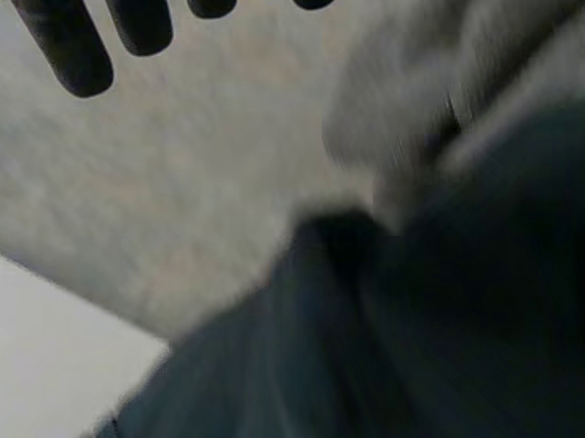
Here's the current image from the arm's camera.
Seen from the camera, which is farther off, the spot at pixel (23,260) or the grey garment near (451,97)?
spot at pixel (23,260)
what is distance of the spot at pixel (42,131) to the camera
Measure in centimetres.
52.6
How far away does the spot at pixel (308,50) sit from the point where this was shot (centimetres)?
53.5
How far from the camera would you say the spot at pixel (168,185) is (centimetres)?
54.8
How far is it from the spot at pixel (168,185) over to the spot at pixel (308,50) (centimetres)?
16.8
